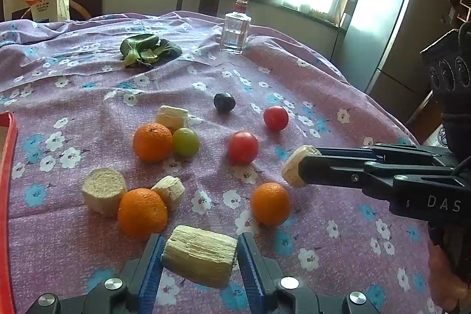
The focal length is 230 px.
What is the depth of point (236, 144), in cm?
21.5
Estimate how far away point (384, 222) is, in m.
0.21
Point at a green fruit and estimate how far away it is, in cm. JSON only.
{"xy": [186, 144], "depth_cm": 21.4}
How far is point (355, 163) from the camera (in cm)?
11.8
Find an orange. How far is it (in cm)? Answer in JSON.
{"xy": [142, 211], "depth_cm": 14.6}
